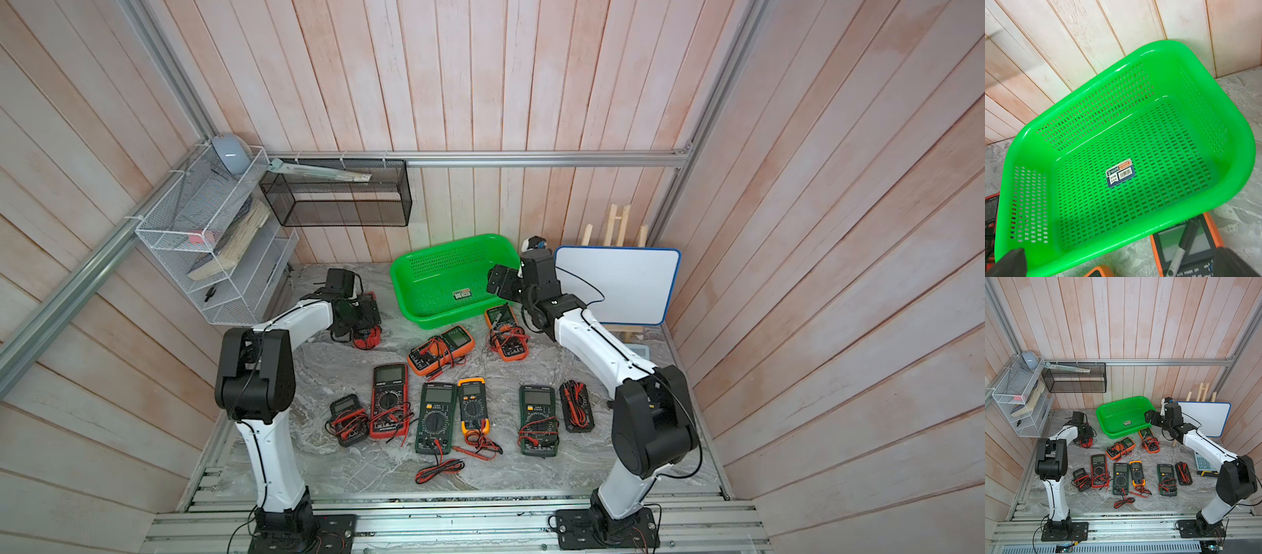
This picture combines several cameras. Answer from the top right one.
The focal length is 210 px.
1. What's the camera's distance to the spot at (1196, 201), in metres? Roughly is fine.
0.21
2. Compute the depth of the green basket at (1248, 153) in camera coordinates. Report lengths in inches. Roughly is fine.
8
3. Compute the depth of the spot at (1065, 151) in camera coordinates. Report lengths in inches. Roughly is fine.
18
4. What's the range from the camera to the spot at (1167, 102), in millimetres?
402
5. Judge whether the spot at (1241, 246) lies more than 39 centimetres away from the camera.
no
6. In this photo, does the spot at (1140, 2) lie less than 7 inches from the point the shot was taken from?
no
